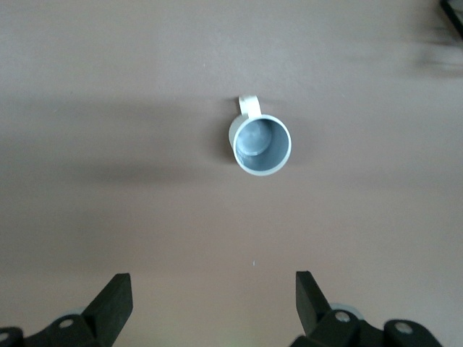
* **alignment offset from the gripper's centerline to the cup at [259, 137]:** 6 cm right; 9 cm up
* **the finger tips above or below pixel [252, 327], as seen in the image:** above
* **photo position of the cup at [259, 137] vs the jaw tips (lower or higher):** higher
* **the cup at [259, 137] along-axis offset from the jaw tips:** 32 cm
